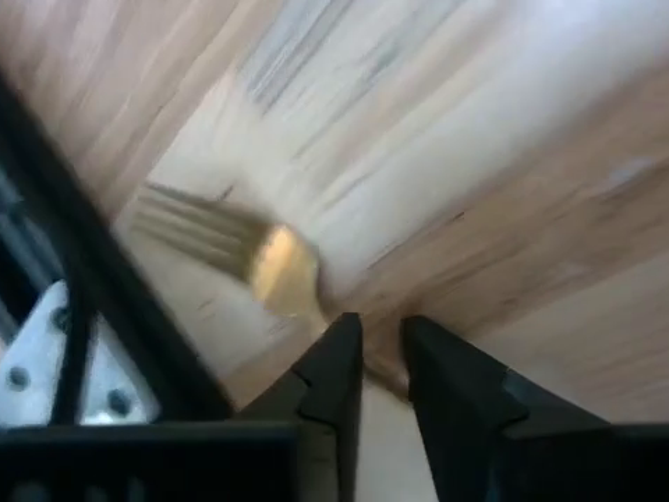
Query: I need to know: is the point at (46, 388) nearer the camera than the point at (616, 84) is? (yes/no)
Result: No
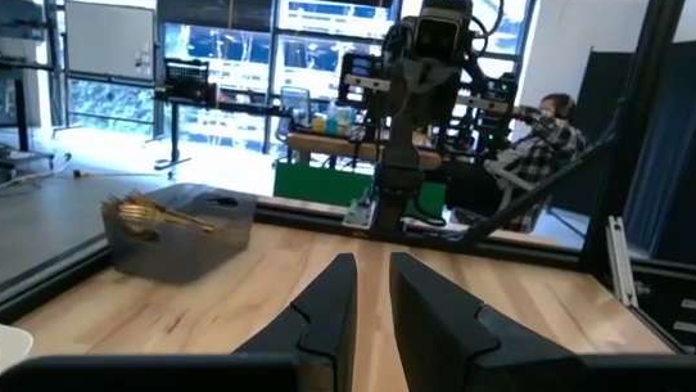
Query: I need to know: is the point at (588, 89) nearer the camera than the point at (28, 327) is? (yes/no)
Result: No
